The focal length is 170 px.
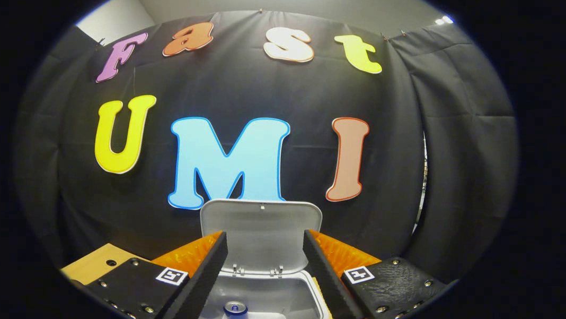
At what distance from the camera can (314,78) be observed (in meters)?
0.49

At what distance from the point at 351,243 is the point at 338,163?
390 millimetres

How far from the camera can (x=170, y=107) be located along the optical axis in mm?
405

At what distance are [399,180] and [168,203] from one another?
81.5 cm

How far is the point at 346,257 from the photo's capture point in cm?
9.2

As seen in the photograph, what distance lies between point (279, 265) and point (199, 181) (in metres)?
0.31

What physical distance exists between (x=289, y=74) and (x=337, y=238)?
2.192 feet

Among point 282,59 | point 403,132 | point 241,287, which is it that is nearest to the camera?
point 241,287

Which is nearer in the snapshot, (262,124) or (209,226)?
(209,226)

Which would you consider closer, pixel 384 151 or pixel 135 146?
pixel 135 146

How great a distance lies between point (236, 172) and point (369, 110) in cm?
50.4

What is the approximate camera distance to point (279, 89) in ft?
1.52

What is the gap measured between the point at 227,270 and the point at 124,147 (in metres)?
0.50

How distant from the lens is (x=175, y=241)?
414mm

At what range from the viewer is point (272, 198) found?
1.439 feet

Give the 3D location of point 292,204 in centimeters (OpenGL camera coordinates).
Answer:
(1.5, -7.2, -23.4)

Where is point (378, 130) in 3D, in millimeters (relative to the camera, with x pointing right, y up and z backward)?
(350, 118, -535)

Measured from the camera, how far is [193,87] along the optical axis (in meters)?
0.42

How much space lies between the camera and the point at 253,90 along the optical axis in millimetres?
452

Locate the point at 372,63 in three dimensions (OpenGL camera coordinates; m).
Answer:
(0.394, 0.453, -0.526)

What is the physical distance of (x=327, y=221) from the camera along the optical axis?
52.1 centimetres

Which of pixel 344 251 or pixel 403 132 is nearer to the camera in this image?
pixel 344 251

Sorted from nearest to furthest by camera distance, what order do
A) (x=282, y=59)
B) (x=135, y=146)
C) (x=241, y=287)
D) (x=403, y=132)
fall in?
1. (x=241, y=287)
2. (x=135, y=146)
3. (x=282, y=59)
4. (x=403, y=132)
